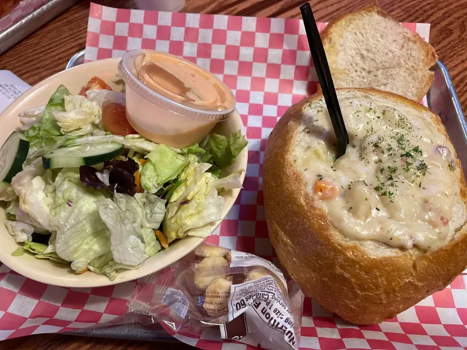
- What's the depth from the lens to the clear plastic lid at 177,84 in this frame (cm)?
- about 29.5 cm
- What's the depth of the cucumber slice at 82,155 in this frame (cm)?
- about 27.9 cm
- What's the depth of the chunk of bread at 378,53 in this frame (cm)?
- about 38.2 cm
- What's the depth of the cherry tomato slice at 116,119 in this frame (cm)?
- about 31.3 cm
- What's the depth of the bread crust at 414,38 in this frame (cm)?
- about 37.1 cm
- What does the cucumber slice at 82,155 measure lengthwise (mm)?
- about 49 mm
